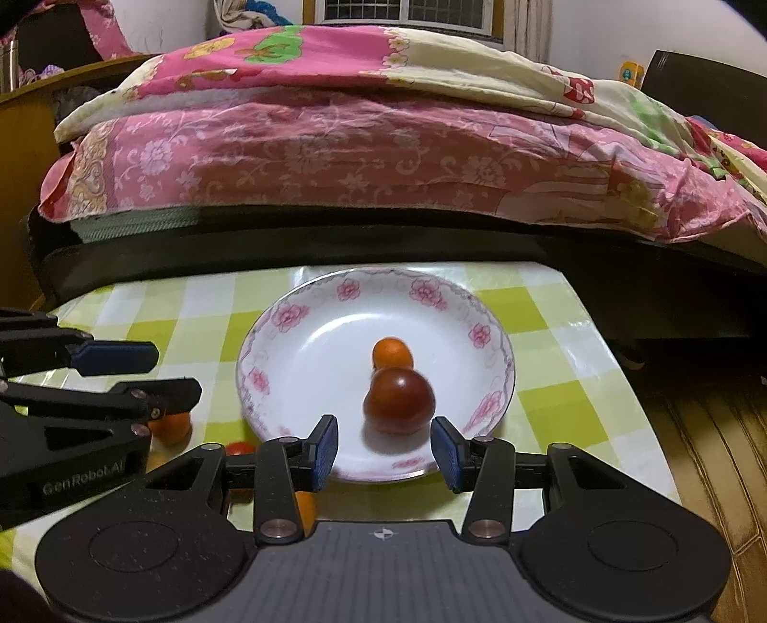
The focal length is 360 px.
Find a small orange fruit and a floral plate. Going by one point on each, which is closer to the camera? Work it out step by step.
Small orange fruit: at (389, 351), depth ≈ 22.8 cm
Floral plate: at (305, 364), depth ≈ 25.3 cm
Depths: 22.8 < 25.3
Closer to the camera: small orange fruit
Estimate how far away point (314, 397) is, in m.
0.234
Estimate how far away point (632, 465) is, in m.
0.190
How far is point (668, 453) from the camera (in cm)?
49.2
